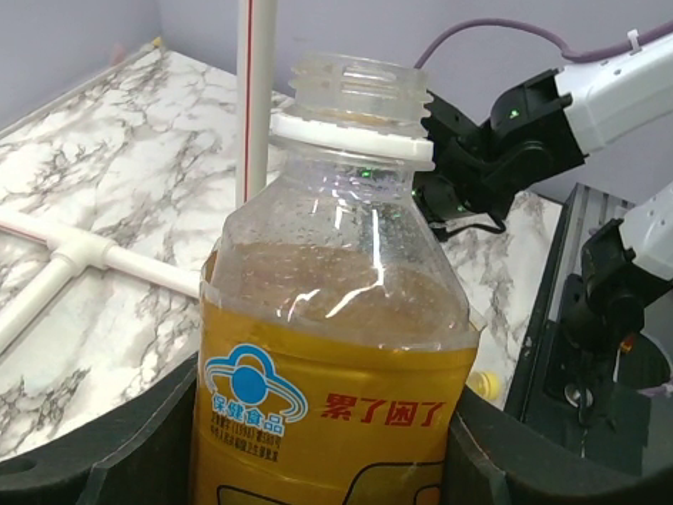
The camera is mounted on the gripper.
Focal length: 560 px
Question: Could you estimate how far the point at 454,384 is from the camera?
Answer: 97 millimeters

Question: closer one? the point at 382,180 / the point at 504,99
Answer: The point at 382,180

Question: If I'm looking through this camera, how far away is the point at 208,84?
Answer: 912 millimeters

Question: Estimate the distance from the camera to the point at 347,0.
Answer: 836 millimeters

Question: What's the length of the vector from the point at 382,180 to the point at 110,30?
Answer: 927 millimeters

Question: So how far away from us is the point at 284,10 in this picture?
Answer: 884 millimeters

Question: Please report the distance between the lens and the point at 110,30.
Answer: 890 millimeters

